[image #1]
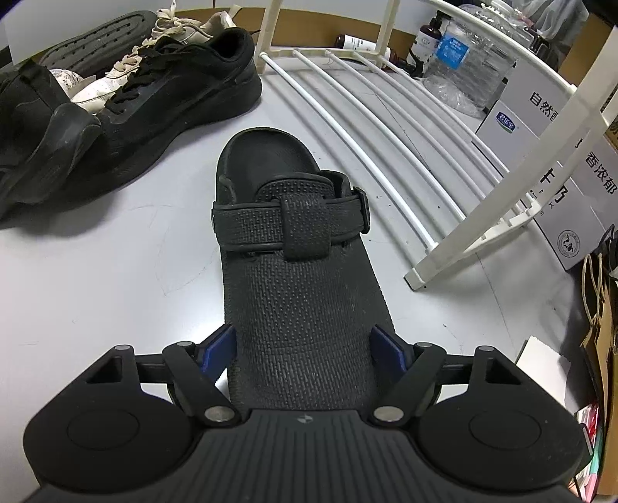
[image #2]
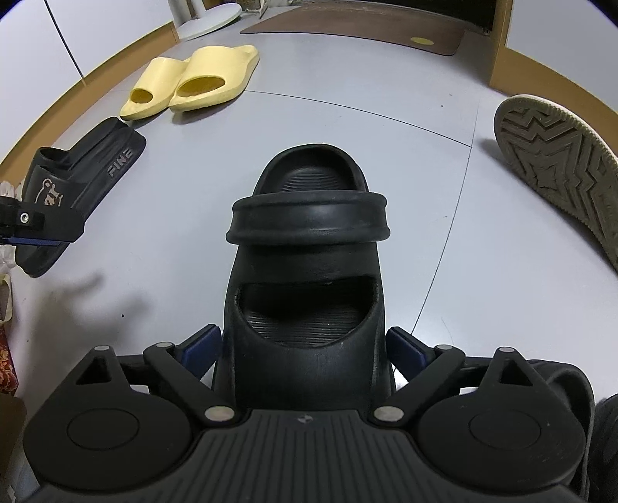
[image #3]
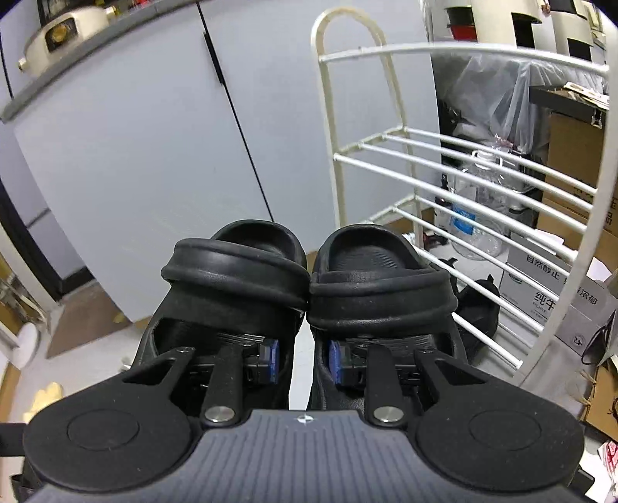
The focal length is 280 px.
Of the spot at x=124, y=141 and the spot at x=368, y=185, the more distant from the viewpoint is the spot at x=368, y=185.
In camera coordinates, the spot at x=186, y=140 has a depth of 496 mm.
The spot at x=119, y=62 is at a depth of 357 mm.
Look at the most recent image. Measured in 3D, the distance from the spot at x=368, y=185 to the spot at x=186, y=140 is 426 mm.
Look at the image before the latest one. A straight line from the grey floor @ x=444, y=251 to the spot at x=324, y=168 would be 123 mm long.
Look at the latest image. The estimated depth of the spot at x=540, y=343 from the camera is 230 mm.
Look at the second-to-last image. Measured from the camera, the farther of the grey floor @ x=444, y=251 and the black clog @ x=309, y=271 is the grey floor.
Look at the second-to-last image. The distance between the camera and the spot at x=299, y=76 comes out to 399 mm.
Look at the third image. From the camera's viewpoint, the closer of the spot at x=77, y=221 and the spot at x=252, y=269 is the spot at x=252, y=269.
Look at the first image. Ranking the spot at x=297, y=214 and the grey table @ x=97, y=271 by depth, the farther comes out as the grey table @ x=97, y=271.
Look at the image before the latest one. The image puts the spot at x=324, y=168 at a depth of 188 mm.
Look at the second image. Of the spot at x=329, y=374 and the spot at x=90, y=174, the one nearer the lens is the spot at x=329, y=374.
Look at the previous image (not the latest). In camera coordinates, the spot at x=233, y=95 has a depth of 367 mm.
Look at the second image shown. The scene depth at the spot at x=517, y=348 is 173 mm.
